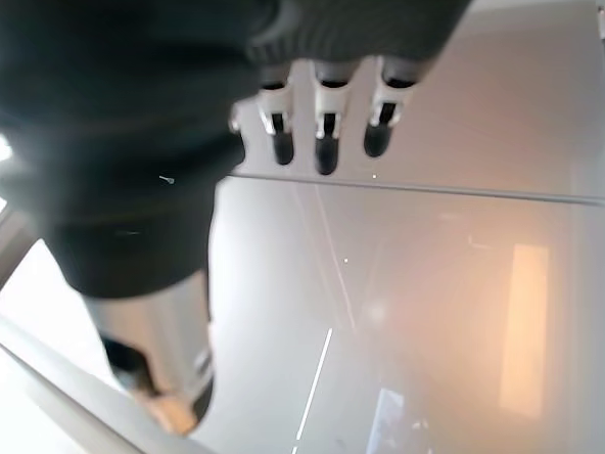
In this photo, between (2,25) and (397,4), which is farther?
(397,4)

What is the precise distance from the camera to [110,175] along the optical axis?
5.2cm

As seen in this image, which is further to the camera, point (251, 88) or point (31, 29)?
point (251, 88)

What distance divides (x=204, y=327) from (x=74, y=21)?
2.55 inches

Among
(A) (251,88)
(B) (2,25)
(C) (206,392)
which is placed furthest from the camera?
(C) (206,392)

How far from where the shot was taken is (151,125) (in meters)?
0.051

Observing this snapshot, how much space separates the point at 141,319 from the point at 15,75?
47 millimetres

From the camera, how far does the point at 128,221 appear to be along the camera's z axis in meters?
0.057

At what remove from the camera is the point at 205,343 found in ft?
0.267

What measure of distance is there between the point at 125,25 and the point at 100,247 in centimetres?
3.7

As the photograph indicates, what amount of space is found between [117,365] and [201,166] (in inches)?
1.99

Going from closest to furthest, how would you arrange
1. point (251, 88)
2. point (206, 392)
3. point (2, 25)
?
point (2, 25)
point (251, 88)
point (206, 392)

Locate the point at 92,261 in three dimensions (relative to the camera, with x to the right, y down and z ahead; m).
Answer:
(-0.040, 0.007, 0.059)

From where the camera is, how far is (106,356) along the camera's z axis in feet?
0.234

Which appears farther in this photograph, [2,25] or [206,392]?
[206,392]

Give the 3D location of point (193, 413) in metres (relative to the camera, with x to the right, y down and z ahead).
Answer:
(-0.029, 0.050, 0.083)

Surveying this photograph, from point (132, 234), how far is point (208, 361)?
0.044 meters

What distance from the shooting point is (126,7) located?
0.042 meters

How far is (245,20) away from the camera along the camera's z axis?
5.1 cm

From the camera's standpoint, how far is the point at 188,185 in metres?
0.059

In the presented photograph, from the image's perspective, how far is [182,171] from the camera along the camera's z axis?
58mm

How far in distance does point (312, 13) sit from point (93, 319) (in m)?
0.076

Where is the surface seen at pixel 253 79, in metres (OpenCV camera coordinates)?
(-0.009, -0.027, 0.059)
